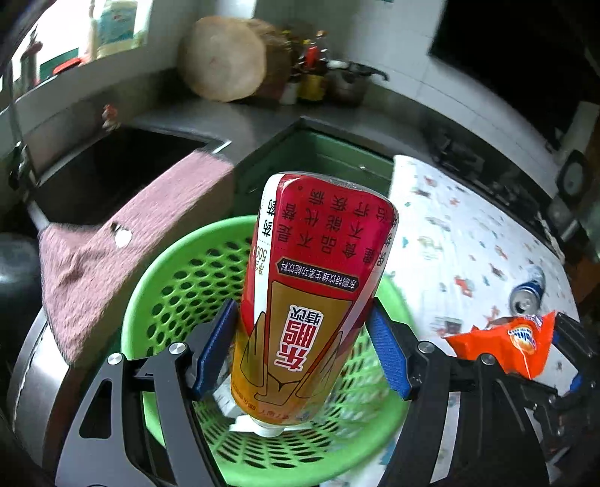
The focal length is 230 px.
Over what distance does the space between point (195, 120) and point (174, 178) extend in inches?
10.87

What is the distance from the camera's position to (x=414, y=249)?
11.73 inches

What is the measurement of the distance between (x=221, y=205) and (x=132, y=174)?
403 millimetres

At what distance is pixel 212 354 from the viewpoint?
0.077 m

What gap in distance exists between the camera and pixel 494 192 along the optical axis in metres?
0.637

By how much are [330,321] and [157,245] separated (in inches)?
9.22

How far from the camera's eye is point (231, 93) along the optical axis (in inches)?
22.27

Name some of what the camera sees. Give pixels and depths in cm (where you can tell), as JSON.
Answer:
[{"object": "sink", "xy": [113, 172], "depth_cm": 44.2}, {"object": "can", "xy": [529, 292]}, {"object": "pink towel", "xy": [124, 247], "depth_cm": 21.6}, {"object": "green perforated basket", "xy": [180, 285], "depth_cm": 22.4}]

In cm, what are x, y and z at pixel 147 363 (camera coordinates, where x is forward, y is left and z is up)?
(6.5, 5.9, -4.7)

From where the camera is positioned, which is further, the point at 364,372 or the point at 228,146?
the point at 228,146

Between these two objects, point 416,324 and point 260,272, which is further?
point 416,324

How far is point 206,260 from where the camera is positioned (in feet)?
0.783

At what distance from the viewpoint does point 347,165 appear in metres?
0.672

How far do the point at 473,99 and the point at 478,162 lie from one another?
38.6cm

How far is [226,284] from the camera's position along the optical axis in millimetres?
291

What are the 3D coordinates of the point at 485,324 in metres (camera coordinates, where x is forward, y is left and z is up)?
(0.229, -0.251, -0.114)

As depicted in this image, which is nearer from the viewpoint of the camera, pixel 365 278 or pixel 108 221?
pixel 365 278

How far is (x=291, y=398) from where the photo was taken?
0.331 feet
